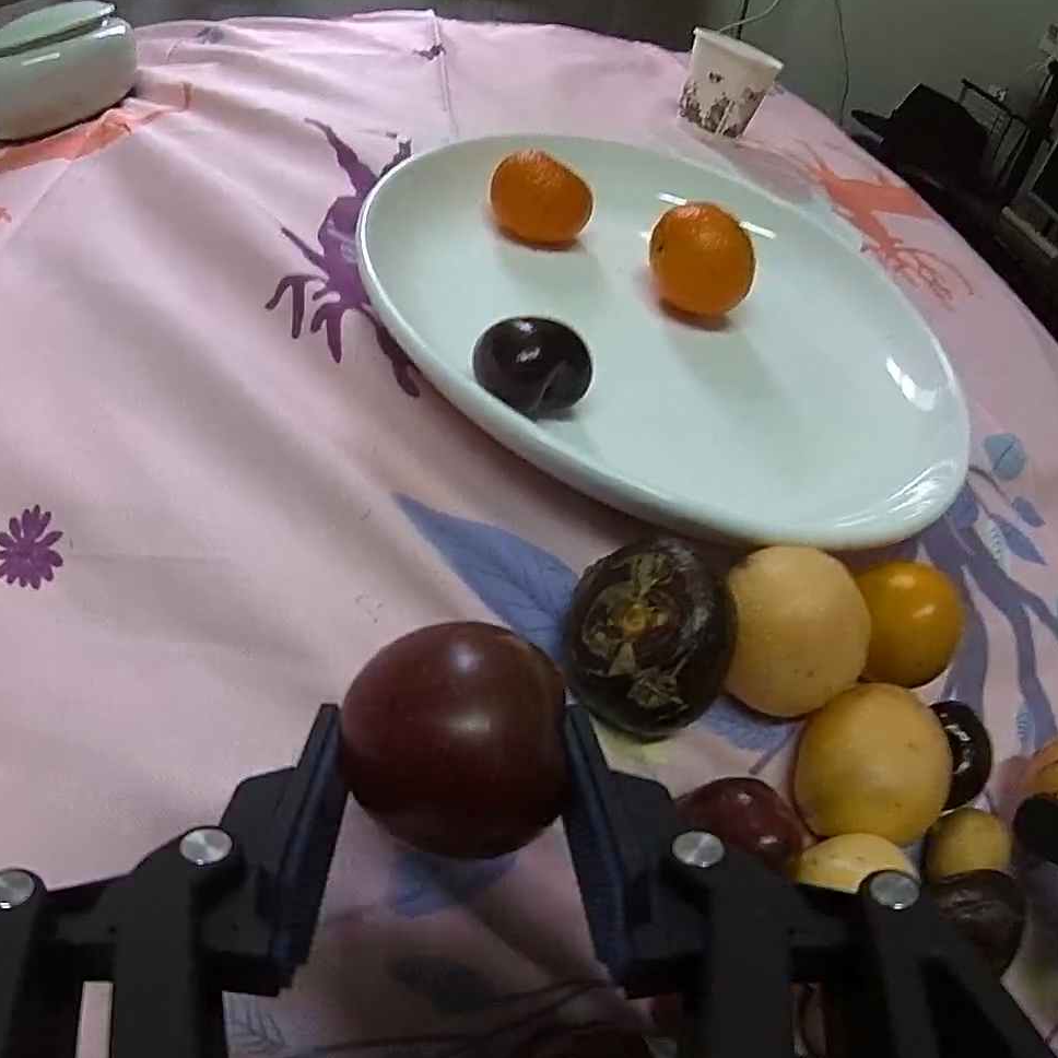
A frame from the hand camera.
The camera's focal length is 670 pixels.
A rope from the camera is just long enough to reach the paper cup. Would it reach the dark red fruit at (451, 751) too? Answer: yes
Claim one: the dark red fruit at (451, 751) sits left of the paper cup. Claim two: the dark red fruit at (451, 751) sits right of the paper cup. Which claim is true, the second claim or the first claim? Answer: the first claim
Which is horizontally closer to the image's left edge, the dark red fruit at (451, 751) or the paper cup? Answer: the dark red fruit
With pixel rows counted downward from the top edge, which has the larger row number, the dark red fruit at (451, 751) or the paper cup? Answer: the dark red fruit
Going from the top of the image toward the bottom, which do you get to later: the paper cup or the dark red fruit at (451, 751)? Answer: the dark red fruit
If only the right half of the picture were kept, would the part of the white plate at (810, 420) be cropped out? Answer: no
